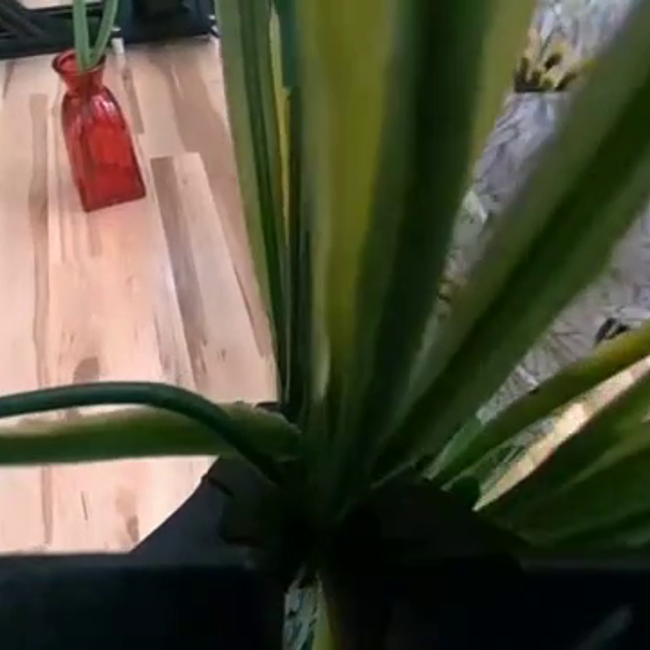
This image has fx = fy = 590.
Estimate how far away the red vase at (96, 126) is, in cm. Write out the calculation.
Actual size ≈ 4.6 cm
Opposite edges: (65, 134), (125, 119)
Size in the image = √((125 - 65)² + (134 - 119)²) = 62 px
Distance from the camera = focal length · actual size / size in the image = 590 · 4.6 / 62 = 43.8 cm
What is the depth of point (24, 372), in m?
0.370
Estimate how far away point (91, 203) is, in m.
0.466
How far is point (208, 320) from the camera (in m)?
0.397
